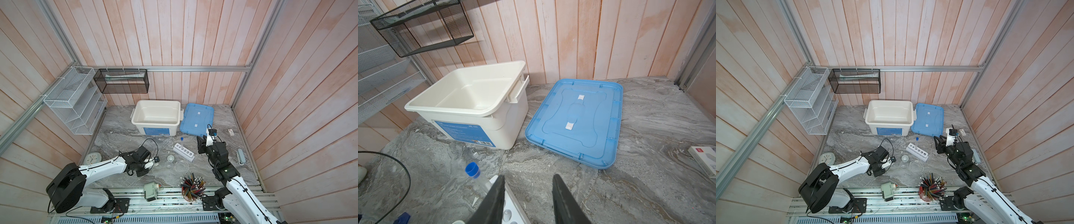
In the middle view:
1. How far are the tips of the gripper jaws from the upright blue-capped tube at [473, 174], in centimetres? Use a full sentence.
The Euclidean distance from the gripper fingertips to the upright blue-capped tube at [473, 174] is 11.6 cm.
